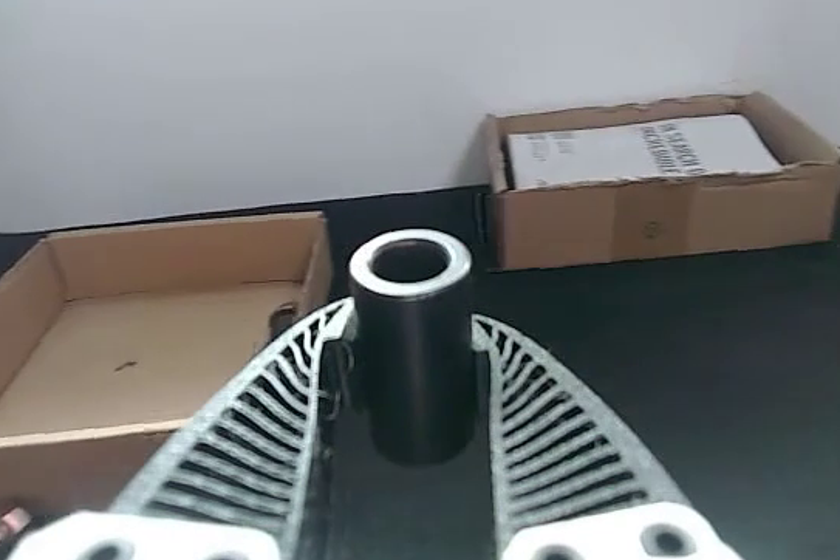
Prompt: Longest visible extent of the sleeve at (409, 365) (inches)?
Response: 1.7 inches

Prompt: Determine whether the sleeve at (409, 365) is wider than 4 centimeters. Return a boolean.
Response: False

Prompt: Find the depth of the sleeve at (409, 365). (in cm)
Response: 11.5 centimeters

